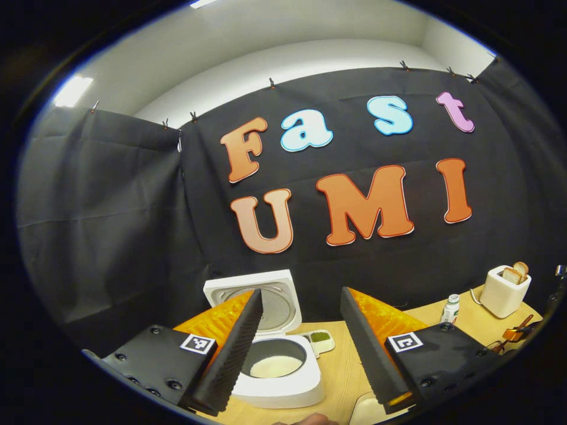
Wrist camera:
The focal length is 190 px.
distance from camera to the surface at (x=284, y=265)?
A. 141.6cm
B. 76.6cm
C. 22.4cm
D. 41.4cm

B.

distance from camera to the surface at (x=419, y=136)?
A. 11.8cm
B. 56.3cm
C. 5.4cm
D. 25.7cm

B.

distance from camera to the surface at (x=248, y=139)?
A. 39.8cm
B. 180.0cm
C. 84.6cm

C.

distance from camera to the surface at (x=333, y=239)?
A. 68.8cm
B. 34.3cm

A.

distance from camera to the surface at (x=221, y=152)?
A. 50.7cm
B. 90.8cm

B.

